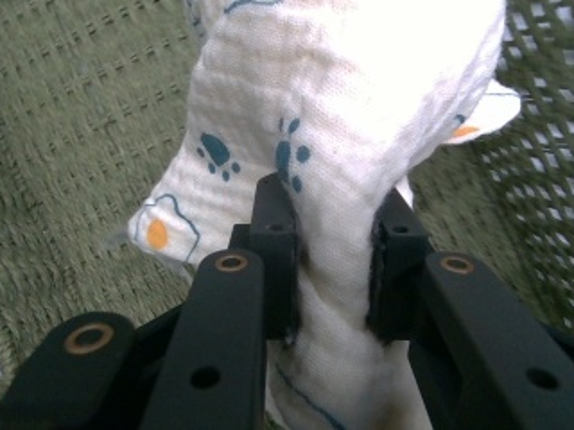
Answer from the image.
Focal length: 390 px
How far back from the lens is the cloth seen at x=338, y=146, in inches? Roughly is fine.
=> 3 inches
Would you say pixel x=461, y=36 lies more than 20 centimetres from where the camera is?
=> no
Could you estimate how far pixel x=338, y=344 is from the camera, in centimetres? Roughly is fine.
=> 9 centimetres
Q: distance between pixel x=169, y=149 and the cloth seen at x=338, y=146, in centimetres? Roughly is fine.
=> 17 centimetres
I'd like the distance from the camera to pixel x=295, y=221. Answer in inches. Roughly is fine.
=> 4 inches
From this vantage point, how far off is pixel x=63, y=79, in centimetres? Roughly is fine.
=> 23 centimetres
